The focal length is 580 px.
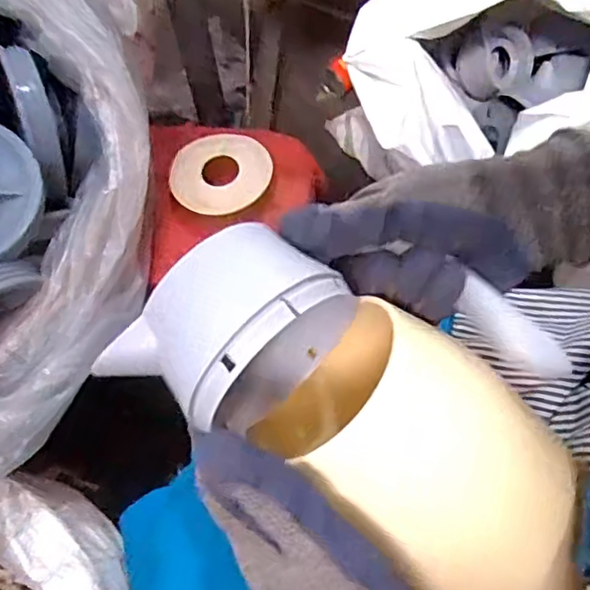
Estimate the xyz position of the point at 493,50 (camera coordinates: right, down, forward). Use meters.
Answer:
(0.280, -0.344, 0.818)

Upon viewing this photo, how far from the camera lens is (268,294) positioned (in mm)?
258

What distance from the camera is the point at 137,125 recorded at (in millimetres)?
477

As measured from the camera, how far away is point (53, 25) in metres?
0.466

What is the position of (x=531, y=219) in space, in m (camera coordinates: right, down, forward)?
(0.113, -0.036, 0.279)

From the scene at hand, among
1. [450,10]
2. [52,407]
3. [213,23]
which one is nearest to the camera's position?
[52,407]

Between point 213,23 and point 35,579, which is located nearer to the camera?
point 35,579

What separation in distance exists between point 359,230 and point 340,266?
2.4 cm

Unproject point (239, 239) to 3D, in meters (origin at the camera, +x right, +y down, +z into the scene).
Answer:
(-0.025, -0.026, 0.266)

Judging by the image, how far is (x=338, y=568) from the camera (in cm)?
21.8

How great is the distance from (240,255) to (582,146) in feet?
0.571

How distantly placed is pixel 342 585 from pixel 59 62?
46.2cm

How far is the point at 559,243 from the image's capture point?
0.284 meters

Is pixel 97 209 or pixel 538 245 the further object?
pixel 97 209

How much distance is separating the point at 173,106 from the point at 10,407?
1009 millimetres

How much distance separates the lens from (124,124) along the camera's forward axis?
47.4 cm

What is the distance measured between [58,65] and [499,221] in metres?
0.399

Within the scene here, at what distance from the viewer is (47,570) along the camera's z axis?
1.264 feet

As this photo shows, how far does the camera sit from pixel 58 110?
0.517m

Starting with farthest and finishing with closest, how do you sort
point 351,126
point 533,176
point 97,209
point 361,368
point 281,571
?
point 351,126
point 97,209
point 361,368
point 533,176
point 281,571

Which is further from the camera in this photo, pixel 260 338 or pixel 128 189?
pixel 128 189

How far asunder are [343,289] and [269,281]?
3.4 centimetres

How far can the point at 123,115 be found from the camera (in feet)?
1.554
